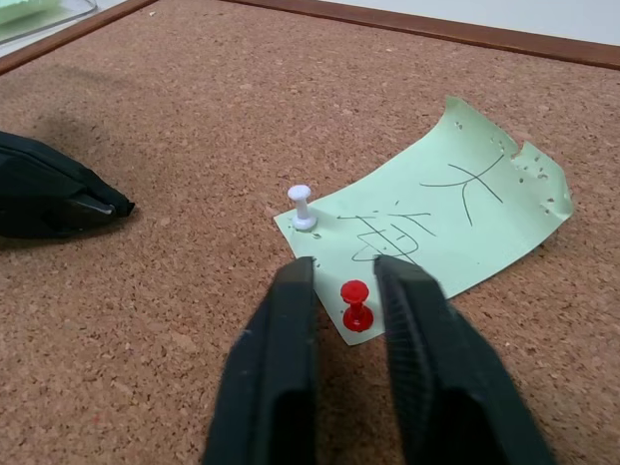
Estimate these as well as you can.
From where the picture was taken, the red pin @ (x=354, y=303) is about 3.6in away.
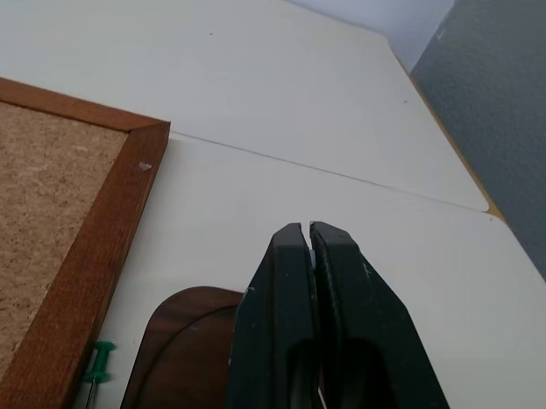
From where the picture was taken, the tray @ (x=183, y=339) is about 4.8in away.
